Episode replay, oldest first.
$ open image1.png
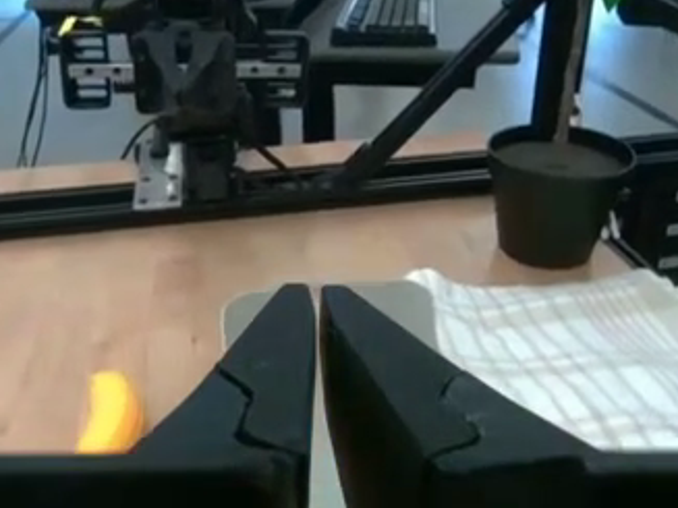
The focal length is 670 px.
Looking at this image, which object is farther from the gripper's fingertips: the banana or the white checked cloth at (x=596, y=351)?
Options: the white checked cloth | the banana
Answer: the white checked cloth
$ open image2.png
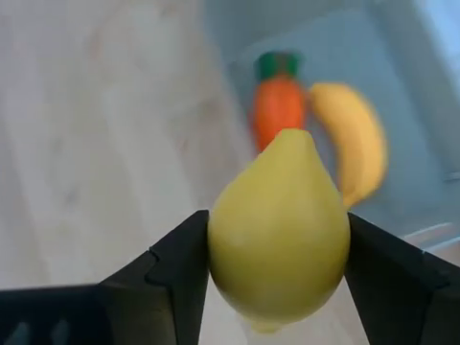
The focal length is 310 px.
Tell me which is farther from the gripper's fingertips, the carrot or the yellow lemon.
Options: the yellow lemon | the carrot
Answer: the carrot
